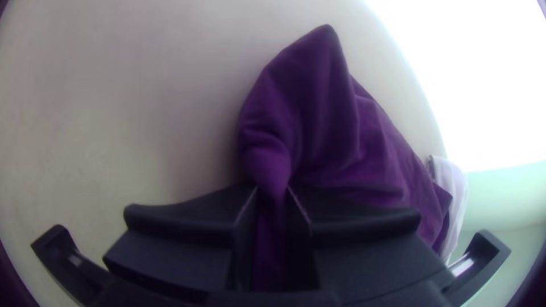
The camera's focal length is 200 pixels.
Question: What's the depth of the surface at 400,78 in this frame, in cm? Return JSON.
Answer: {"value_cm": 24.3}

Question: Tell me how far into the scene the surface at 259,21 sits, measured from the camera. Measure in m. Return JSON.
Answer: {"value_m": 0.128}

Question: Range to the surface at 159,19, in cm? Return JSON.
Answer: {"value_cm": 9.2}

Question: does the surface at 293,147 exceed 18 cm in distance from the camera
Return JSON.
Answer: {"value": false}

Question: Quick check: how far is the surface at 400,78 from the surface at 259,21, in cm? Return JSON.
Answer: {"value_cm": 23.3}

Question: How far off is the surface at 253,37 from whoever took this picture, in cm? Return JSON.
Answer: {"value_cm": 12.4}

